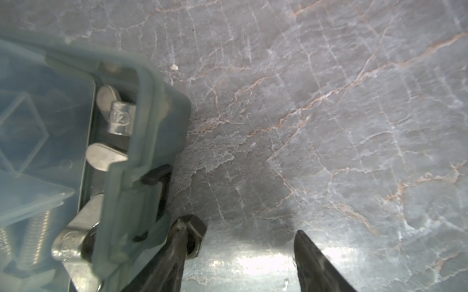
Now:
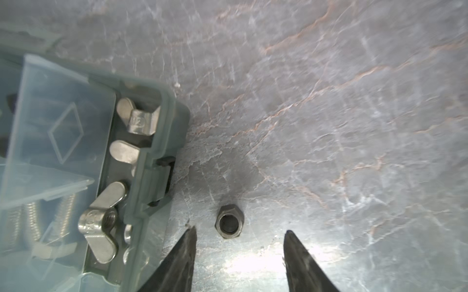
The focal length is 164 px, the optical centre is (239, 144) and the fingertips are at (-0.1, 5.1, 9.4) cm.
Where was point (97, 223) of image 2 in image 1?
[76, 248]
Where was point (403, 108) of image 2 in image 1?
out of view
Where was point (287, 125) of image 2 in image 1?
[323, 120]
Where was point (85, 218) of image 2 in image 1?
[60, 242]
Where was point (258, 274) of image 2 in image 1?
out of view
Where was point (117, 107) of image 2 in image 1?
[97, 98]
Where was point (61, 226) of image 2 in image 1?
[34, 251]
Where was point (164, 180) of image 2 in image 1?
[153, 203]
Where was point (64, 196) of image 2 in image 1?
[34, 215]
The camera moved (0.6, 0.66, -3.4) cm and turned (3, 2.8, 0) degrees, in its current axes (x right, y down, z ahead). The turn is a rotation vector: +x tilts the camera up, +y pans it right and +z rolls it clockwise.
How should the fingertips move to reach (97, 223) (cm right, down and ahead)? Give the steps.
Same point in image 1: (76, 248)
Lens distortion: small
Without the rotation = (76, 248) rotated by (-3, -2.8, 0) degrees = (53, 267)
Disparity in x = 53 - 97 = -44 px
Pixels from centre = 53 - 239 = -186 px
Depth = (focal length * move right - pixels from centre * move ahead) / disparity = (164 * 0.6 - (-186) * (-3.4)) / (-44) = (98.4 - 632.4) / (-44) = -534 / (-44) = 12.1 cm
Right of the camera: about -10.5 cm
Down from the camera: about 5.5 cm
Offset = (right, down, depth) - fingertips = (-10.5, 5.5, 12.1) - (-0.1, 5.1, 9.4) = (-10.4, 0.4, 2.7) cm
Between the fingers? no
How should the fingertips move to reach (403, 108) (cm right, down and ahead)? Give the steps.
Same point in image 1: out of view, so can't triangulate
Depth by eye: about 13.1 cm
Right of the camera: about 13.1 cm
Down from the camera: about -2.7 cm
Offset = (right, down, depth) - fingertips = (13.1, -2.7, 13.1) - (-0.1, 5.1, 9.4) = (13.2, -7.8, 3.7) cm
Between the fingers? no
